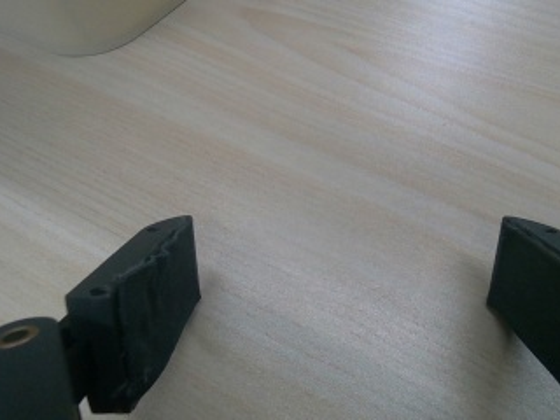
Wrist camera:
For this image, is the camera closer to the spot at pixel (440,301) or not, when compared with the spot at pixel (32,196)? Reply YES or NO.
YES
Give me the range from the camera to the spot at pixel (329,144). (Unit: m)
0.128 m
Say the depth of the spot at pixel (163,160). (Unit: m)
0.129 m
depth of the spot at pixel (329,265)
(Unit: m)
0.107 m
